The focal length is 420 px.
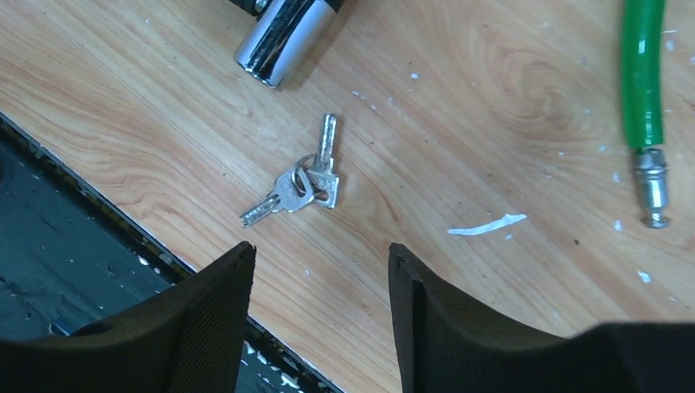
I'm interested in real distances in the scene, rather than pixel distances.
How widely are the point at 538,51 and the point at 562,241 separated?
8.2 cm

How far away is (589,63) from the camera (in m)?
0.170

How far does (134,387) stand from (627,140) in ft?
0.618

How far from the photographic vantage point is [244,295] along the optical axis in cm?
13.2

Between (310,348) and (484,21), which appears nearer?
(484,21)

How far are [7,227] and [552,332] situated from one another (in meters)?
0.278

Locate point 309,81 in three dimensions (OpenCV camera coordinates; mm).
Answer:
(-17, -51, 184)

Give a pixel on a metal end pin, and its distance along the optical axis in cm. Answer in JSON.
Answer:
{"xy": [651, 187], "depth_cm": 16.8}

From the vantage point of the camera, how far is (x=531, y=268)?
18.8 centimetres

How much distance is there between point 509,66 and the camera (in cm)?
17.4

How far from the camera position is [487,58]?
17.4 cm

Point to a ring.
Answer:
[298,185]

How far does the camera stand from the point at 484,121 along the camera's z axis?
0.179 metres

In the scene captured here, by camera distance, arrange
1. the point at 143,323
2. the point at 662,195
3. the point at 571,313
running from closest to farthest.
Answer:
the point at 143,323
the point at 662,195
the point at 571,313

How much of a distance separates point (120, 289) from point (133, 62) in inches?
4.51

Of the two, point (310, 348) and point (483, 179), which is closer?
point (483, 179)

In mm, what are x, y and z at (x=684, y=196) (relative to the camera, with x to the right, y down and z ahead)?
(141, 0, 176)

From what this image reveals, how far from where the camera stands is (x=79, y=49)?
19.3 centimetres

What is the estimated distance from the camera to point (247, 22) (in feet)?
0.598
